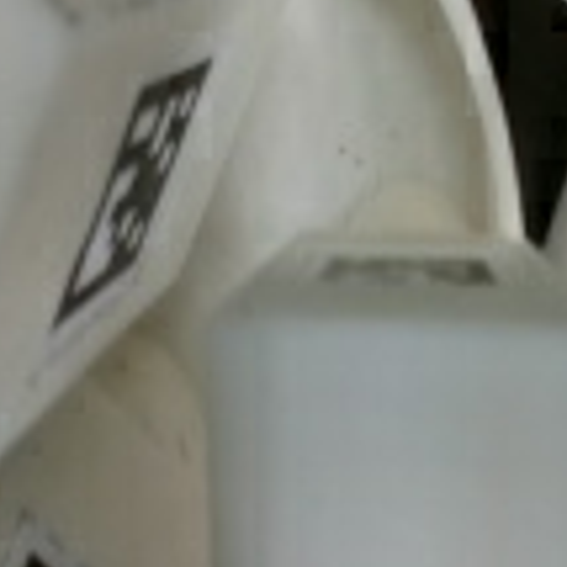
Prompt: Which is the closer of the two, the spot at pixel (x=172, y=516) or the spot at pixel (x=23, y=394)?
Response: the spot at pixel (x=23, y=394)

Prompt: distance from camera to the spot at pixel (x=384, y=394)?
Response: 7.5 centimetres

Prompt: the depth at the spot at pixel (x=543, y=7)?
Response: 15.3 centimetres

Prompt: What depth would a depth sensor at the camera report for the spot at pixel (x=214, y=2)?
Response: 9.8 centimetres

